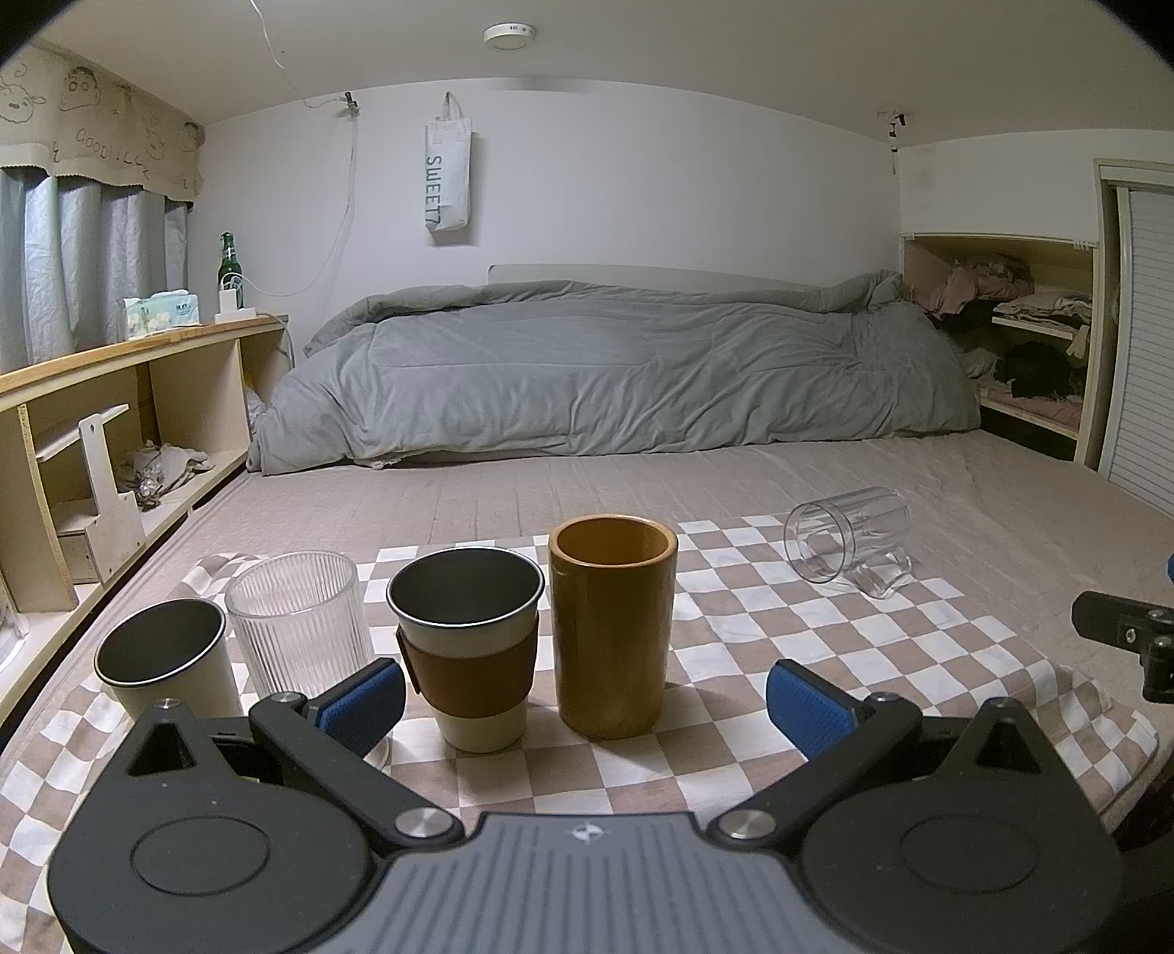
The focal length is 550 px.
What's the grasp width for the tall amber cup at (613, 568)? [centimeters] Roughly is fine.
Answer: 6
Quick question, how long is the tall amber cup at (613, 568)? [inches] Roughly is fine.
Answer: 5
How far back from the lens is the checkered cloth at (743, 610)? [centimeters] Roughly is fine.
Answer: 44
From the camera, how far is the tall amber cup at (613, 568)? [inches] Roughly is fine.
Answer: 11
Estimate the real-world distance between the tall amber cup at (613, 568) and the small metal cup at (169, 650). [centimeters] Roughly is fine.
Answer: 26
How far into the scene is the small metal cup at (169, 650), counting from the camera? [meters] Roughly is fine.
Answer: 0.24
